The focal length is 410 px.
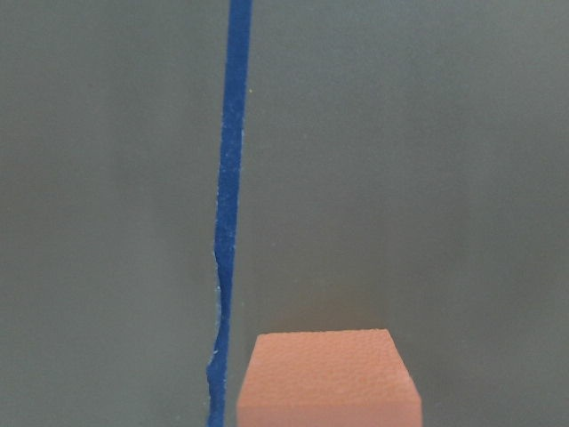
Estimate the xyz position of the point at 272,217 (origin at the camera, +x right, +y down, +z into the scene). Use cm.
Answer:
(-0.6, 0.3, 19.0)

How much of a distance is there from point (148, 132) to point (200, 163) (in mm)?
28

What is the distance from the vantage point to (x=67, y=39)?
186 millimetres

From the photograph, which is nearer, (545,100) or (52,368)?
(545,100)

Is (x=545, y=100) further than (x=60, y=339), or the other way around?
(x=60, y=339)

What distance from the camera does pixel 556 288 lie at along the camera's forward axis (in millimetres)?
187

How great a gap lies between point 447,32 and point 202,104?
0.368ft

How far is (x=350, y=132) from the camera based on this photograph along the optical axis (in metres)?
0.184

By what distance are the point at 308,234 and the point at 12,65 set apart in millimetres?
158

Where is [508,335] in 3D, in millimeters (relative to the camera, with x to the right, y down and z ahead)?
(104, 58, 191)

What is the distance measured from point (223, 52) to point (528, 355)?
0.198 m

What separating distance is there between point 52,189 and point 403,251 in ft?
0.548

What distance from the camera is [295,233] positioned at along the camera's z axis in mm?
190

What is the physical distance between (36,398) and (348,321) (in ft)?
0.531

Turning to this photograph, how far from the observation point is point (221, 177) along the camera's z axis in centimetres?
18.9

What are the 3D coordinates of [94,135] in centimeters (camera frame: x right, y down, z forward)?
(-8.8, -3.5, 19.0)

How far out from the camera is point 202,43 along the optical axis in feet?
0.601

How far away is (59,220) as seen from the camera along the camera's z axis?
0.196 meters

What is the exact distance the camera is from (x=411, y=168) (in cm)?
18.4

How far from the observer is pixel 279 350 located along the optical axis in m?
0.173
